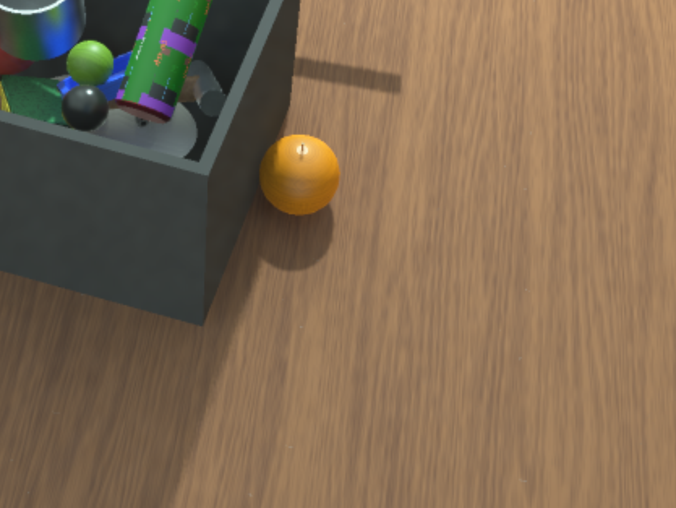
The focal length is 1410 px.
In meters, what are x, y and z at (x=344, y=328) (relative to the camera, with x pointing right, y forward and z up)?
(0.006, 1.338, -0.070)

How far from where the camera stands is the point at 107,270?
1292mm

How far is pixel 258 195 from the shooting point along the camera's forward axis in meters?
1.43

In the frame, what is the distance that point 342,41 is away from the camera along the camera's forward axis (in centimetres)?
157.0

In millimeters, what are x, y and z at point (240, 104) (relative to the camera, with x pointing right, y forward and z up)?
(-84, 1210, 128)

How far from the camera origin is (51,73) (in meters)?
1.50

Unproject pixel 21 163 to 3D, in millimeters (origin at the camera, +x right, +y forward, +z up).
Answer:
(-271, 1200, 78)

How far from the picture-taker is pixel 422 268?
1389 mm

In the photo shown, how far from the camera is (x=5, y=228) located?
4.206 feet

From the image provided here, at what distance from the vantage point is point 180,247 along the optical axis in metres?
1.24

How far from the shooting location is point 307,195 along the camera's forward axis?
136.6 cm

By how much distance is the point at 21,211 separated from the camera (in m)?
1.26
